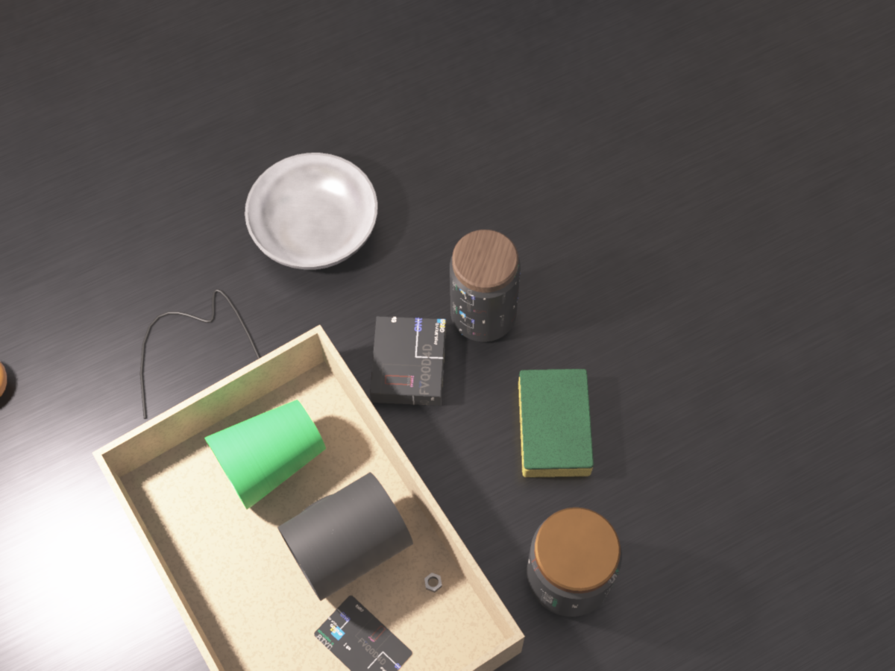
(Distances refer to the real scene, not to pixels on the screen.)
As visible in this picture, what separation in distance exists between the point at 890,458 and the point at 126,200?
894 mm

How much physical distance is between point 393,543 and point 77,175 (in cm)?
60.6

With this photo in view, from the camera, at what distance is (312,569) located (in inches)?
45.67

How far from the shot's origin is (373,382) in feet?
4.29

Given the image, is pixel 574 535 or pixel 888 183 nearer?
pixel 574 535

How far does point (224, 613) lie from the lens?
48.46 inches

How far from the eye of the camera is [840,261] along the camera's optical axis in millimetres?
1394

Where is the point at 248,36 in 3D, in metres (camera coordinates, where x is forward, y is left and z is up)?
(1.538, 0.247, 0.372)

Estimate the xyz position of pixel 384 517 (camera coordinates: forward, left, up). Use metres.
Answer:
(1.178, 0.060, -0.173)

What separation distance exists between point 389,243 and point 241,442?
0.31 metres

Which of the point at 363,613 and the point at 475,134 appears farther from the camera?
the point at 475,134

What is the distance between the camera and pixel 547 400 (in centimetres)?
129.4

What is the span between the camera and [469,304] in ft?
4.19

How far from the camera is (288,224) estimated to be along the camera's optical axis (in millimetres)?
1418

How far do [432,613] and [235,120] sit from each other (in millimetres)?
638

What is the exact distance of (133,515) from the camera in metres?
1.20
